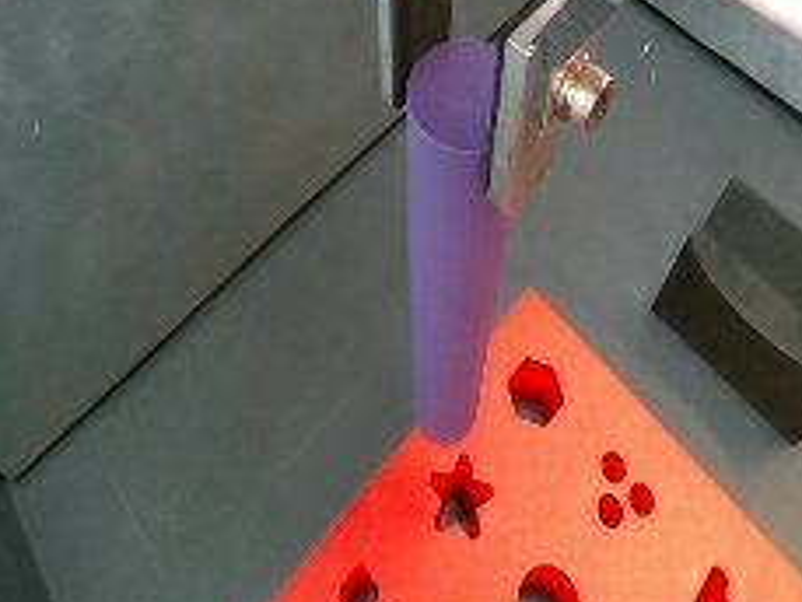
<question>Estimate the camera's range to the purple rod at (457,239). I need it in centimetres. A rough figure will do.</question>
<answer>about 17 cm</answer>
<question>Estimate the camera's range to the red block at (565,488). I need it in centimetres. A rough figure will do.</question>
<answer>about 32 cm</answer>
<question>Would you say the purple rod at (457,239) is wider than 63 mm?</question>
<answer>no</answer>
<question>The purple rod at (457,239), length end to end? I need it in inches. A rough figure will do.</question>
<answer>about 6 in</answer>
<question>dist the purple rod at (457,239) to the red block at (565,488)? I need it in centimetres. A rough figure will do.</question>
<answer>about 20 cm</answer>
